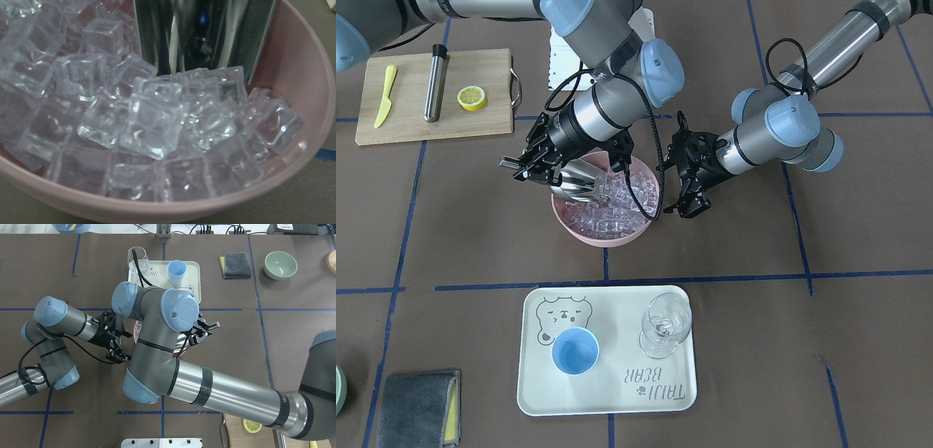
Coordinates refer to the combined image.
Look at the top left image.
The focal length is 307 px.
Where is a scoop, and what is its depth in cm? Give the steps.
Location: (210, 12)
Endpoints: (136, 18), (271, 18)
Span in the image = 271 − 136 = 135 px
True span ≈ 8.7 cm
Depth = focal length × true span / span in the image = 307 × 8.7 / 135 = 19.8 cm
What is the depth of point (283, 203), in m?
0.22
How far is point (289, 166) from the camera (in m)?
0.16
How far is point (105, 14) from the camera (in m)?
0.21
